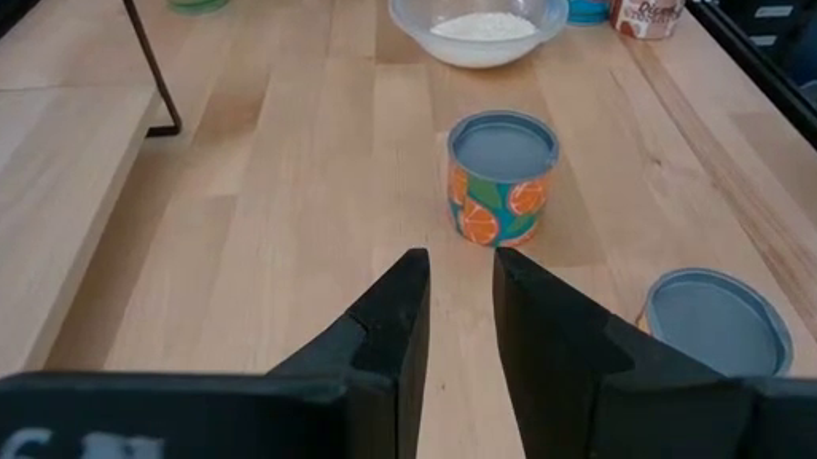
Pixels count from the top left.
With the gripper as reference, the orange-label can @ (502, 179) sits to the right.
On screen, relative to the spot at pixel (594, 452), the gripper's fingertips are higher.
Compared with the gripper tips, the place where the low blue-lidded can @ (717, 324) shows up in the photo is lower.
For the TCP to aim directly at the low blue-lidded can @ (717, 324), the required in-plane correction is 140 mm right and 98 mm down.
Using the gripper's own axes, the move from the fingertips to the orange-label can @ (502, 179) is 39 mm right, 41 mm down and 168 mm forward.
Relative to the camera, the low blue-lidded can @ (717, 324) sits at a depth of 252 mm.
